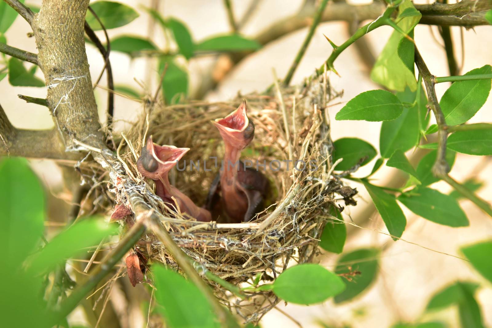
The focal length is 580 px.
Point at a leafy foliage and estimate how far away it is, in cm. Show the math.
Location: (307, 284)
Edge pixels: (273, 286), (343, 283)
Span in pixels = √((343 − 273)² + (286 − 283)²) = 70 px
Actual span ≈ 3.4 cm
Depth = focal length × actual span / span in pixels = 580 × 3.4 / 70 = 28.2 cm
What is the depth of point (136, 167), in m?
0.398
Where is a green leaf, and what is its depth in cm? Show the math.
Location: (71, 243)
Edge pixels: (30, 267), (106, 223)
Span in pixels = √((106 − 30)² + (267 − 223)²) = 88 px
Actual span ≈ 3.5 cm
Depth = focal length × actual span / span in pixels = 580 × 3.5 / 88 = 23.1 cm
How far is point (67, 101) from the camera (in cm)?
36.7
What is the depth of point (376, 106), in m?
0.342
